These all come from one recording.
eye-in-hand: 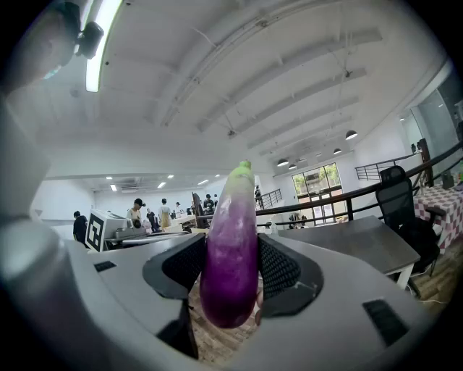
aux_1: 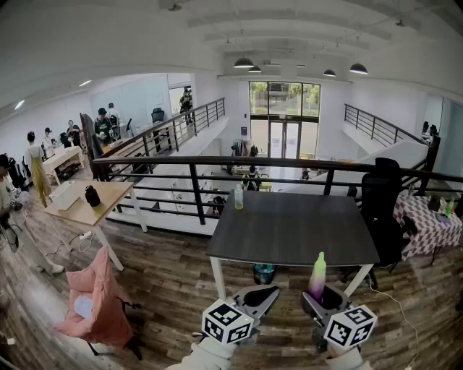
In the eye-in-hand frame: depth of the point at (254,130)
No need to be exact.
15 feet.
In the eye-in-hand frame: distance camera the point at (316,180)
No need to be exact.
23 feet.
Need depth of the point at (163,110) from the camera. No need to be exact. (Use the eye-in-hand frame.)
6 feet.
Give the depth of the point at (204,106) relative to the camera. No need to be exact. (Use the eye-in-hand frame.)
8 feet.
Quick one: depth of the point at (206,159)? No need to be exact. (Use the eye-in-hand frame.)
11 feet.
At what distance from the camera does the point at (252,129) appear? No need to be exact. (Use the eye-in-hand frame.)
15 feet.
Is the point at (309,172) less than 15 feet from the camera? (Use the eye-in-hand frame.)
No.
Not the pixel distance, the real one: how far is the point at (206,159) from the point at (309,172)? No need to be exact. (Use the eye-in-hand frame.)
25 feet.
